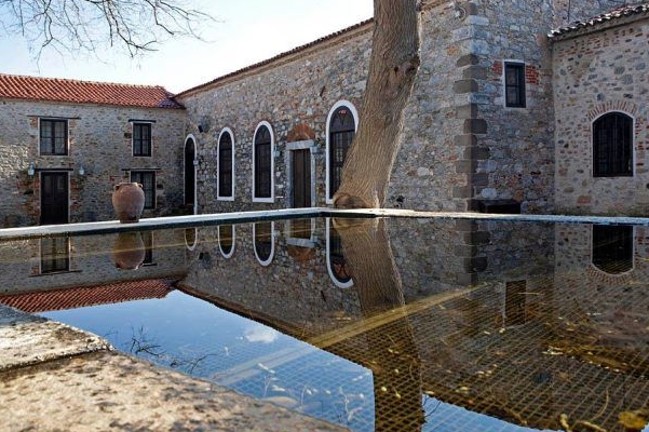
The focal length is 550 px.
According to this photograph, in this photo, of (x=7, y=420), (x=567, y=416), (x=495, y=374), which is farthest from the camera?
(x=495, y=374)

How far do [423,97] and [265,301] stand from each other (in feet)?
27.3

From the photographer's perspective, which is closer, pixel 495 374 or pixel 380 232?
pixel 495 374

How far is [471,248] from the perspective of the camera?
15.2ft

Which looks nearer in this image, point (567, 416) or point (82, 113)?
point (567, 416)

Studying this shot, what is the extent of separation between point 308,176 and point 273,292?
10.7 m

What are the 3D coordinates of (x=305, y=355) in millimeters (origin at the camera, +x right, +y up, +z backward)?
(-70, -503, -1961)

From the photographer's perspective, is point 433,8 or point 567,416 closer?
point 567,416

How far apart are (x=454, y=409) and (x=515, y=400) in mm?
192

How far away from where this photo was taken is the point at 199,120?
1896 cm

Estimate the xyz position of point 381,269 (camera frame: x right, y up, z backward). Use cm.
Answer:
(38, -36, -366)

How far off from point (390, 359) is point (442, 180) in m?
8.52

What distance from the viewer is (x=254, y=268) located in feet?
12.7

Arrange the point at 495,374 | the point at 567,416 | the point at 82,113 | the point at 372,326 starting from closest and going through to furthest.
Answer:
the point at 567,416 → the point at 495,374 → the point at 372,326 → the point at 82,113

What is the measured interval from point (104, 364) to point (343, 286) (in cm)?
176

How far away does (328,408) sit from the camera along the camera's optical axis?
151 centimetres

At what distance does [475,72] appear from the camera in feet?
31.6

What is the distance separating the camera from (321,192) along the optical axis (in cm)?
1296

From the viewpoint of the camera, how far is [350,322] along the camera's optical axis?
7.95 feet

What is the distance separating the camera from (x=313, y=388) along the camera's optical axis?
1.65 m

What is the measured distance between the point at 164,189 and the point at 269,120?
667 centimetres

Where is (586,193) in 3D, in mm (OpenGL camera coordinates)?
(4978, 420, -10516)

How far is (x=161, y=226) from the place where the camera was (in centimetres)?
741
